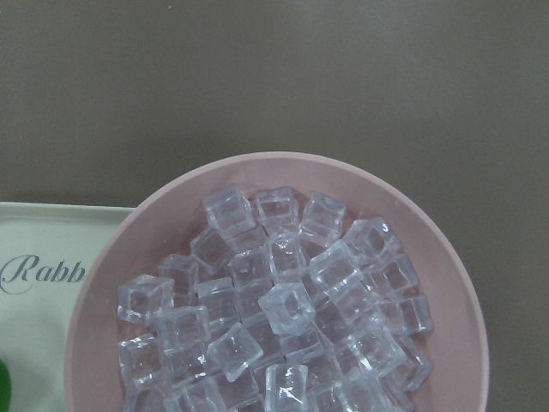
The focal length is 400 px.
3D dist pixel (26, 397) to the ice at (288, 309) - 7.6 inches.
nearest to cam (the ice at (288, 309)|pixel (127, 175)) - The ice at (288, 309).
real distance pixel (127, 175) to pixel (100, 15) - 5.1 inches.
